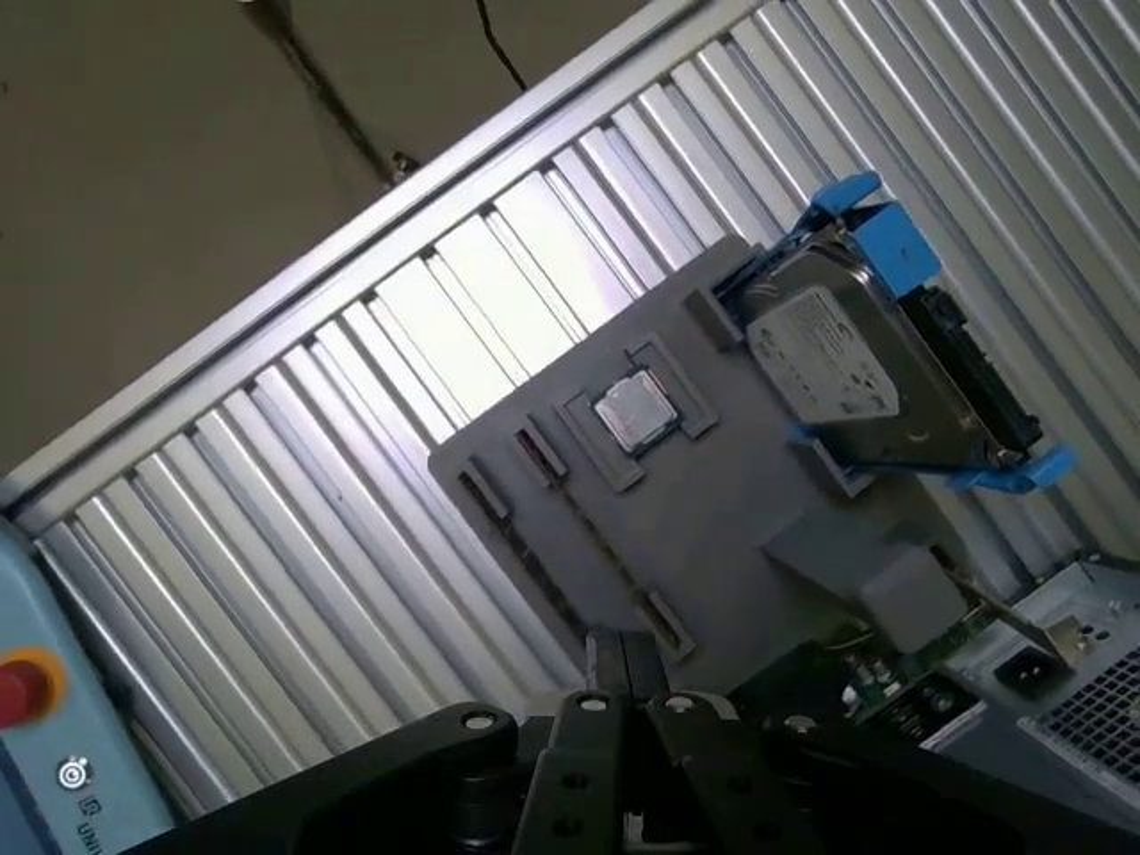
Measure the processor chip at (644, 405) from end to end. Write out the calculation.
True size ≈ 3.4 cm
Edges: (609, 429), (664, 392)
Apparent size = sqrt((664 - 609)^2 + (429 - 392)^2) = 66 px
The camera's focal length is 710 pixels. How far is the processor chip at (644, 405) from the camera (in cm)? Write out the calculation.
Depth = focal length * true size / apparent size = 710 * 3.4 / 66 = 36.6 cm
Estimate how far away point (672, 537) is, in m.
0.371
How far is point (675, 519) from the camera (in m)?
0.371
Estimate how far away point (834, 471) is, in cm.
33.5
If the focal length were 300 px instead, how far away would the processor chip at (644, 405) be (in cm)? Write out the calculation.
Depth = focal length * true size / apparent size = 300 * 3.4 / 66 = 15.5 cm
